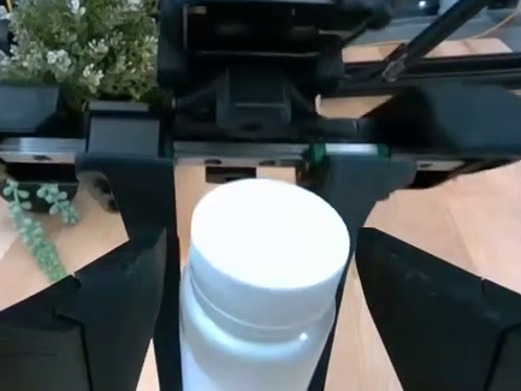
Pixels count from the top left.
> the depth at the white cap seen at column 268, row 232?
0.087 m
> How wide must the gripper open to fit around the white cap seen at column 268, row 232?
0.034 m
